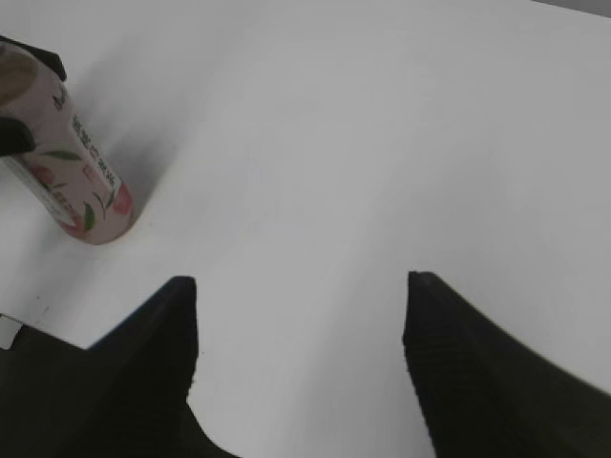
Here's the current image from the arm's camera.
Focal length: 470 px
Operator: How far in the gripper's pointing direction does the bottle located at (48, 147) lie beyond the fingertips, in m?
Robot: 0.213 m.
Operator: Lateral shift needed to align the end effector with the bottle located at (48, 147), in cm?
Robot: 16.8 cm to the left.
